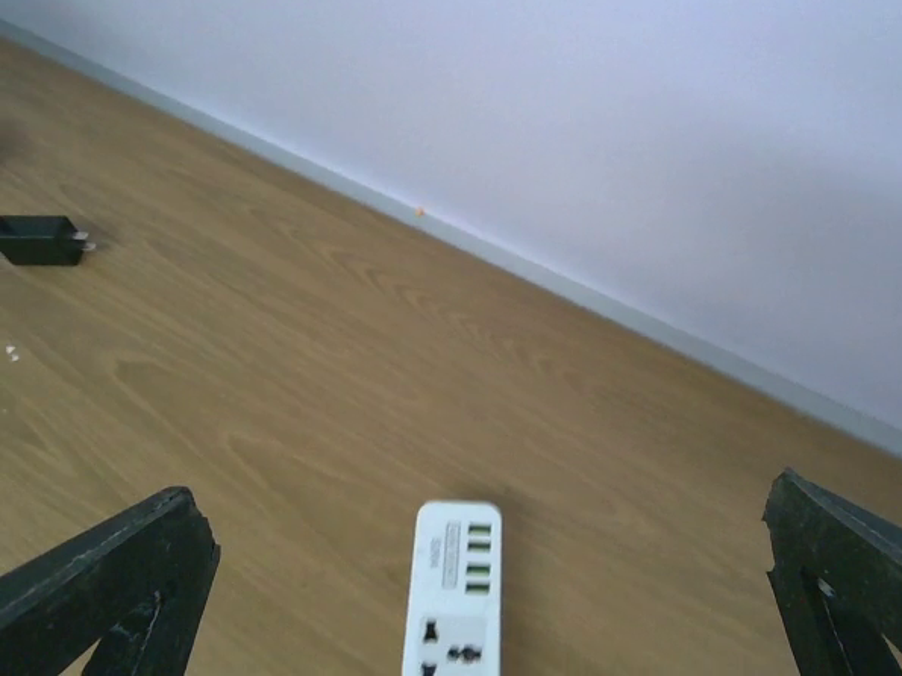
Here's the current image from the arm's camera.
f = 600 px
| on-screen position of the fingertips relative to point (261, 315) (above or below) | Below. |
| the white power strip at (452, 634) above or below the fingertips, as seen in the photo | Below. |
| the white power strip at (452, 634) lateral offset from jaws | Left 18 millimeters. |
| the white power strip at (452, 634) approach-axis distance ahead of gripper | 127 millimeters. |
